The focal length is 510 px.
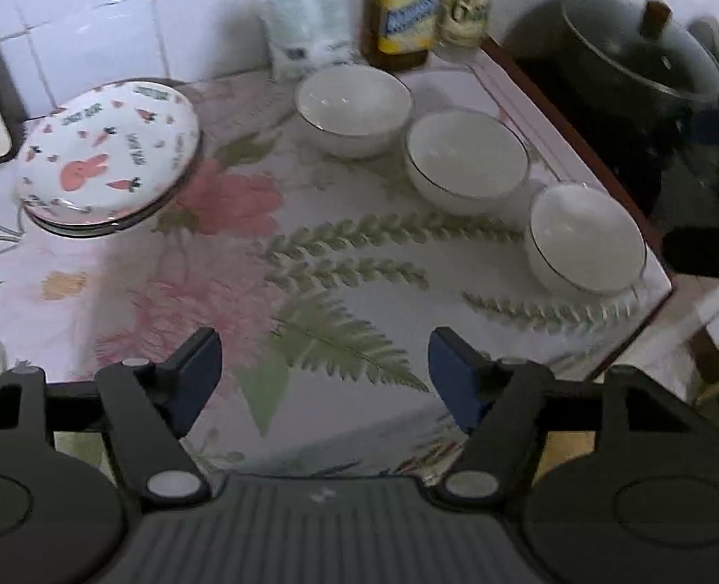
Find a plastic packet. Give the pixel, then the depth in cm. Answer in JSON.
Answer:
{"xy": [308, 11], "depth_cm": 50.9}

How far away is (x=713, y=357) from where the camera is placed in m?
1.210

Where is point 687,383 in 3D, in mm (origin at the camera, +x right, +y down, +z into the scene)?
(951, 295, 1242)

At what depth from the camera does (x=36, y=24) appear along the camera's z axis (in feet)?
1.375

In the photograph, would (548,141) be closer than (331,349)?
No

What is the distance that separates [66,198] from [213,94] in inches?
8.75

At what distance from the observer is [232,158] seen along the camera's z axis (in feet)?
1.663

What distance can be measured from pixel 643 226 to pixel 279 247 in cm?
39.4

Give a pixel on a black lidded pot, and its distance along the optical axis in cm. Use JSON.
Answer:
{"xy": [644, 55], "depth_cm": 50.8}

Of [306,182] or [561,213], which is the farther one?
[306,182]

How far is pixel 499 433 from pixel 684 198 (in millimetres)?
757

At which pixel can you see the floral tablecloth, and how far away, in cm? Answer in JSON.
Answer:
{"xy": [213, 289], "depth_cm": 43.0}

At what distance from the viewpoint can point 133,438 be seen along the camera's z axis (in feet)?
0.237

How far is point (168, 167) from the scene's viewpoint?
0.460 meters

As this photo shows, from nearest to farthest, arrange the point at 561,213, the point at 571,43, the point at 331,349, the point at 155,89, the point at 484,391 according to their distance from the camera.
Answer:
the point at 484,391 → the point at 331,349 → the point at 561,213 → the point at 155,89 → the point at 571,43

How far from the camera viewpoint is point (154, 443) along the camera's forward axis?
0.071 meters

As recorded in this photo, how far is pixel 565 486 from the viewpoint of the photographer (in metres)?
0.062

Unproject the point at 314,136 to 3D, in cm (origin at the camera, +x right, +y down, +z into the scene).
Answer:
(-4.2, -14.8, 47.0)

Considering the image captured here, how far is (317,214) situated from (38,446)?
0.427 meters

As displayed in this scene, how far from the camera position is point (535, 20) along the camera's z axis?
68.1 cm
